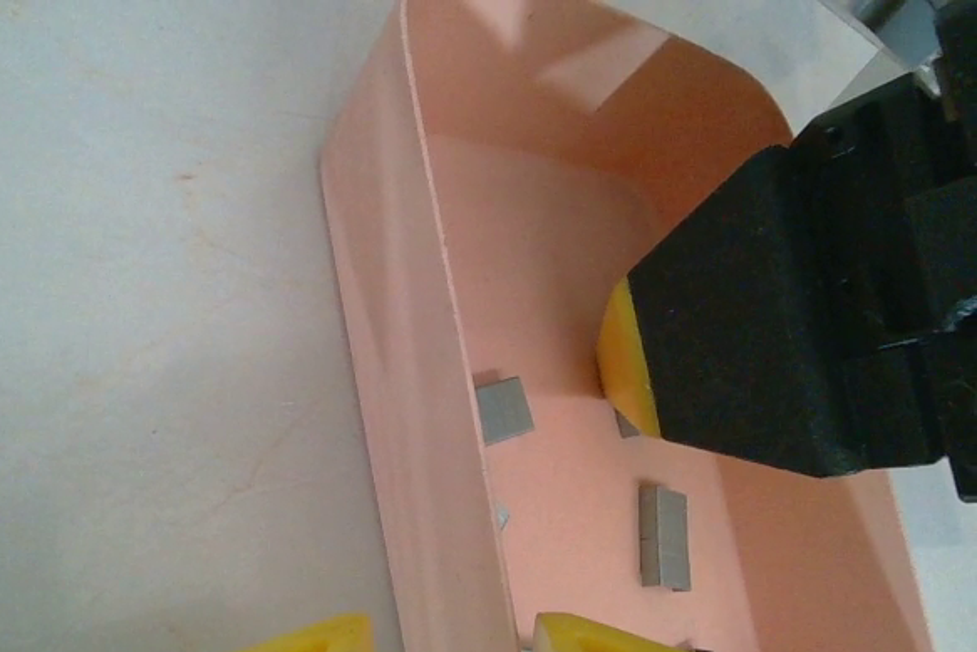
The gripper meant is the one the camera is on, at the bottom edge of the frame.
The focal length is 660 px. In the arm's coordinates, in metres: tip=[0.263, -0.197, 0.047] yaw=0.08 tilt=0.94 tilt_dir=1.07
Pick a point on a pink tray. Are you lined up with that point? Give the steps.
Pink tray: at (513, 155)
Going straight down, the gripper lands at: (452, 646)
Offset right in the picture ≈ 0.040 m
Offset up in the picture ≈ 0.116 m
Picture right, in the arm's axes = (cos(yaw), sin(yaw)) = (cos(0.08), sin(0.08)) = (0.997, 0.080)
Picture up, in the arm's axes = (-sin(yaw), cos(yaw)) = (-0.080, 0.997)
Move = offset right · picture right + offset up · picture up = 0.040 · (0.997, 0.080) + 0.116 · (-0.080, 0.997) = (0.031, 0.119) m
New position = tip + move = (0.263, -0.197) + (0.031, 0.119) = (0.294, -0.078) m
Length of the move = √(0.031² + 0.119²) = 0.123 m
Lined up (within 0.02 m)? 0.123 ≥ 0.02, so no
